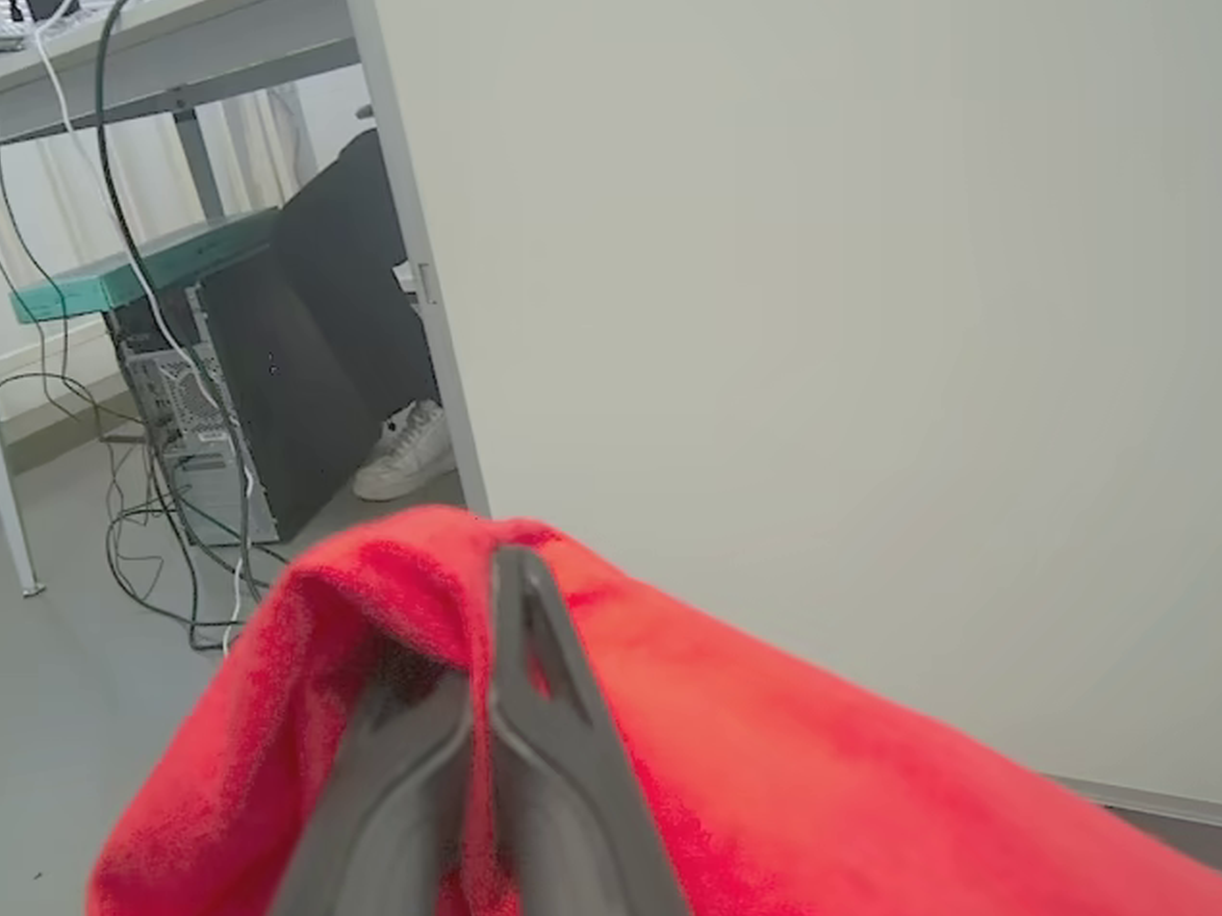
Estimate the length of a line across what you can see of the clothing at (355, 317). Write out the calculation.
True size ~ 42.0 cm
Endpoints: (321, 172), (379, 416)
Size in the image = sqrt((379 - 321)**2 + (416 - 172)**2) = 251 px
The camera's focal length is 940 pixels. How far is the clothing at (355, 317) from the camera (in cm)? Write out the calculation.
Depth = focal length * true size / size in the image = 940 * 42.0 / 251 = 157.3 cm
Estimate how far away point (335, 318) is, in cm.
162.0
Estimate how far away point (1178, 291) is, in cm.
53.6
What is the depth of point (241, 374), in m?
1.556
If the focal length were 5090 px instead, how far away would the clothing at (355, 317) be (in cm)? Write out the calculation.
Depth = focal length * true size / size in the image = 5090 * 42.0 / 251 = 851.7 cm
